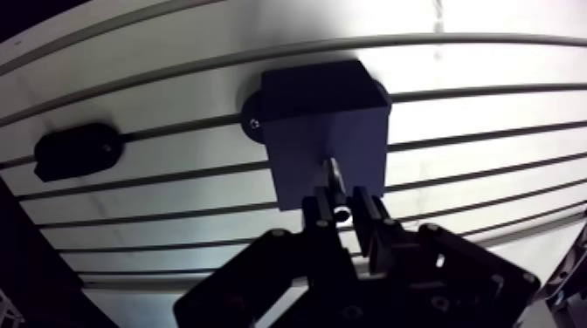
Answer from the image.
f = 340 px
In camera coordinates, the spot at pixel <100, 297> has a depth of 42.9 cm.
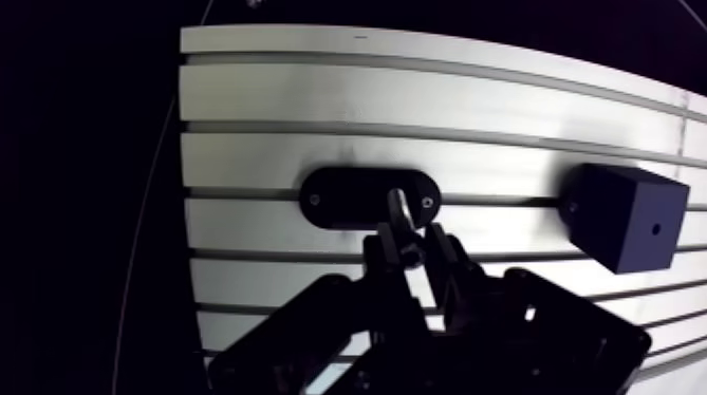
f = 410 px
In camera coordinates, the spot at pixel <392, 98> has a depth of 28.5 cm.
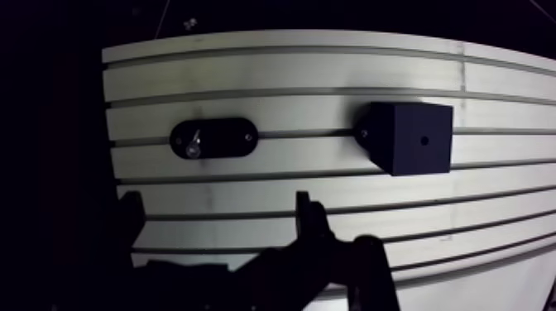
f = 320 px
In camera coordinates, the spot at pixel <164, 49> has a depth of 34.4 cm.
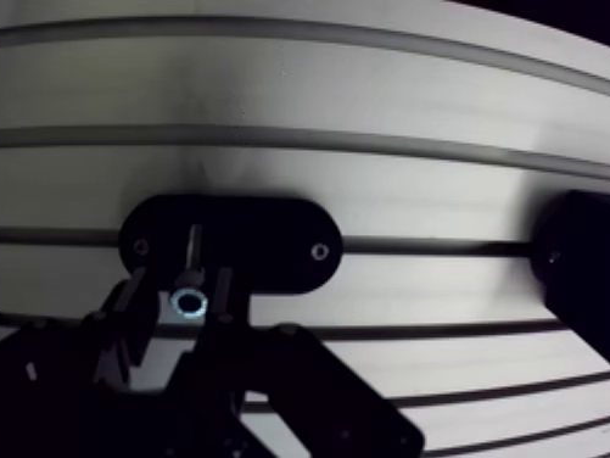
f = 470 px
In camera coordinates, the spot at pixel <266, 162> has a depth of 21.2 cm.
